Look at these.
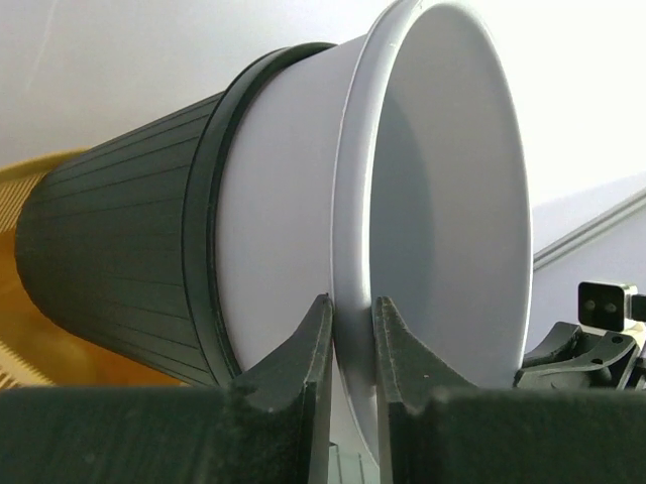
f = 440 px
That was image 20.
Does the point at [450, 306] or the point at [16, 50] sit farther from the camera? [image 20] The point at [16, 50]
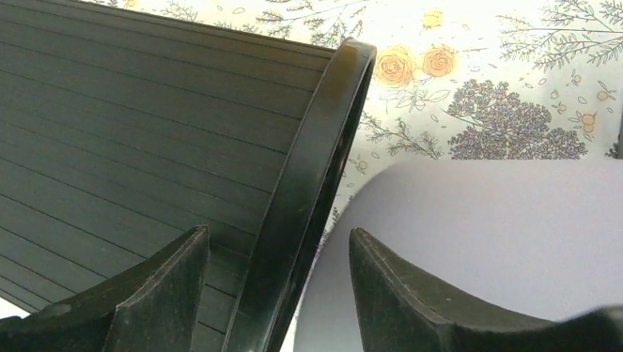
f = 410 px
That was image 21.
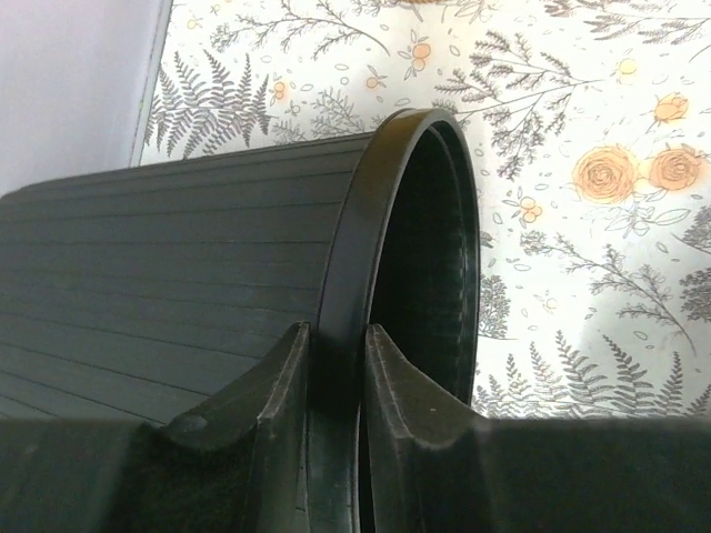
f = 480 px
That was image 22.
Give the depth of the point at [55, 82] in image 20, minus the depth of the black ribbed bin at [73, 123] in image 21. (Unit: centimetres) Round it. 33cm
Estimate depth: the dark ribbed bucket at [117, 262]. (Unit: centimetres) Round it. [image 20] 25cm
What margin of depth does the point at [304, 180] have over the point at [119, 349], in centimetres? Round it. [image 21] 8cm
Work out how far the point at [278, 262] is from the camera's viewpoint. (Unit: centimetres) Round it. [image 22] 17cm
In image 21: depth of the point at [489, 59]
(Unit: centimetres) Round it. 37cm
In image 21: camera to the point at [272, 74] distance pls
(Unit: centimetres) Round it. 18cm
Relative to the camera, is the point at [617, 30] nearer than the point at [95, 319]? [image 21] Nope
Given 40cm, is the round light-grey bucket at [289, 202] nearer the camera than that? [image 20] Yep
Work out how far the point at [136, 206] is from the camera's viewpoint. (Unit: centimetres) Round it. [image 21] 17cm
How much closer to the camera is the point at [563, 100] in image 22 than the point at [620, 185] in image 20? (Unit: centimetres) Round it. 55cm
